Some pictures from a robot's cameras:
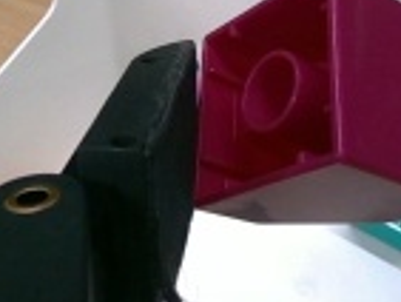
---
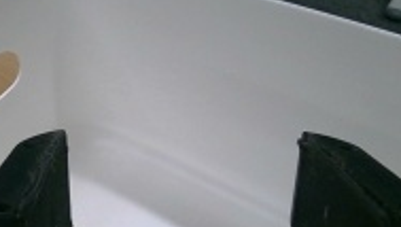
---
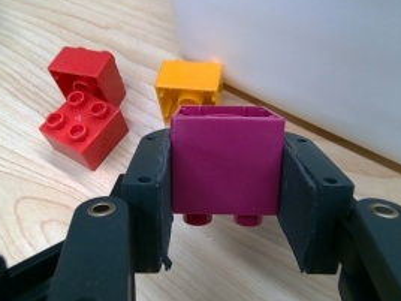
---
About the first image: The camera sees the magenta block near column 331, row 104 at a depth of 88 millimeters.
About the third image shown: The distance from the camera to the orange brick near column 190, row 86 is 158 millimeters.
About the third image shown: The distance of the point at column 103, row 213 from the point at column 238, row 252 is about 89 millimeters.
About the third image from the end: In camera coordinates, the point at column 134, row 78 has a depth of 92 millimeters.
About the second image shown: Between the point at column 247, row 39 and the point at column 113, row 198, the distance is 148 millimeters.
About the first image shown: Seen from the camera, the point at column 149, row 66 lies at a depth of 95 millimeters.
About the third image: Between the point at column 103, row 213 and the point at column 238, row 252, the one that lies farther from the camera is the point at column 238, row 252.
